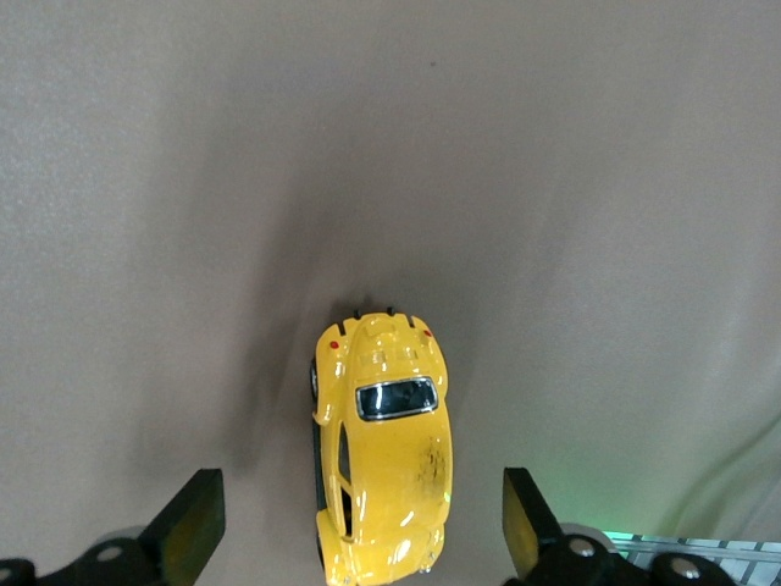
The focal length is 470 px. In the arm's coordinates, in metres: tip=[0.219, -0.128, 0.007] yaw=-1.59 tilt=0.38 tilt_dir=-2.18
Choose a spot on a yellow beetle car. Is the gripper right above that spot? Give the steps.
Yellow beetle car: pixel (383, 446)
Going straight down, the gripper lands at: (364, 477)
Gap right in the image ~ 0.004 m
Gap up in the image ~ 0.021 m
Image right, in the arm's axes = (cos(yaw), sin(yaw)) = (cos(-1.59), sin(-1.59)) = (-0.019, -1.000)
Image up, in the arm's axes = (-sin(yaw), cos(yaw)) = (1.000, -0.019)
Move = gap right * image right + gap up * image up = 0.004 * (-0.019, -1.000) + 0.021 * (1.000, -0.019) = (0.021, -0.004) m
Target = tip + move = (0.219, -0.128) + (0.021, -0.004) = (0.240, -0.132) m
Length of the move = sqrt(0.021**2 + (-0.004)**2) = 0.021 m
Lined up (within 0.02 m)? 0.021 >= 0.02, so no
